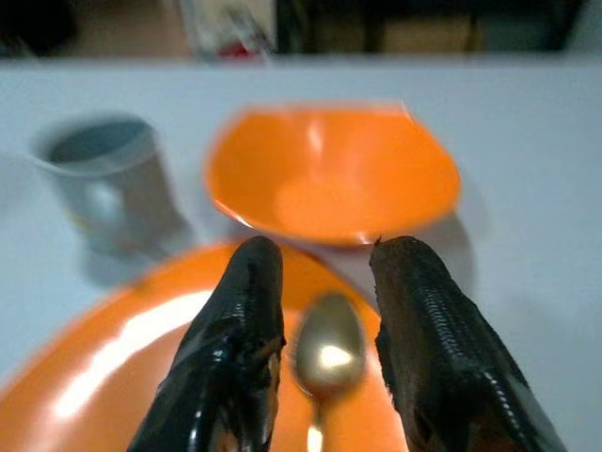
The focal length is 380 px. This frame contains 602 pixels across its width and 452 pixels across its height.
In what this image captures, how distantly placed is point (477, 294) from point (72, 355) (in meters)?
0.248

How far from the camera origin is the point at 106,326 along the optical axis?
0.224 m

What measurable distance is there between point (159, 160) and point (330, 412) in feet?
0.653

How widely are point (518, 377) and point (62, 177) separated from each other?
0.259 meters

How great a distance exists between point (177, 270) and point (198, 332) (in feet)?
0.644

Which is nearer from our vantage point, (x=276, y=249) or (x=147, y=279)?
(x=276, y=249)

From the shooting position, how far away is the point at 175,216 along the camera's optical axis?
1.015 ft

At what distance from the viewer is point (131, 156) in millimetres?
248

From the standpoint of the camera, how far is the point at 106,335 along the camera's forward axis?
221 mm

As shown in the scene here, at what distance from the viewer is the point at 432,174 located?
0.940 ft

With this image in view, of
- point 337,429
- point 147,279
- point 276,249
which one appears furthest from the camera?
point 147,279

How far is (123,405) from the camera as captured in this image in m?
0.197

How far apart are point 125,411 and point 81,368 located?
36mm

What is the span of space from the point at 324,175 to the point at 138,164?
0.155 m

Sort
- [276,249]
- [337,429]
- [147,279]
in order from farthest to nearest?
[147,279] > [337,429] > [276,249]

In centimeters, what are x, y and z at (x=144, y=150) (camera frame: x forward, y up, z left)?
(25.8, 4.9, 10.6)

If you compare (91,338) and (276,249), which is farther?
(91,338)

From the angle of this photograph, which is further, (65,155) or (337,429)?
(65,155)

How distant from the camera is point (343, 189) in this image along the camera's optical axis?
0.330 metres

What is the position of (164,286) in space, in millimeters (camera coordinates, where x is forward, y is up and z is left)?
(244, -41, 88)

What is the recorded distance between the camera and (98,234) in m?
0.263

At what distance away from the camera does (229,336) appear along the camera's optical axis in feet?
0.206

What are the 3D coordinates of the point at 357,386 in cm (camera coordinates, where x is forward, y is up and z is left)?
(19.7, -8.4, -2.8)
